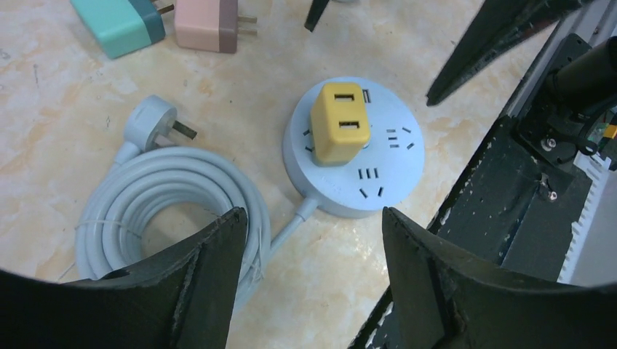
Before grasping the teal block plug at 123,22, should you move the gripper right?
No.
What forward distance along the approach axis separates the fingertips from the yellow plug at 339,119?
0.06 meters.
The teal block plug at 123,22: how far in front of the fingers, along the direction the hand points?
0.14 meters.
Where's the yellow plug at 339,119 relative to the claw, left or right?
Right.
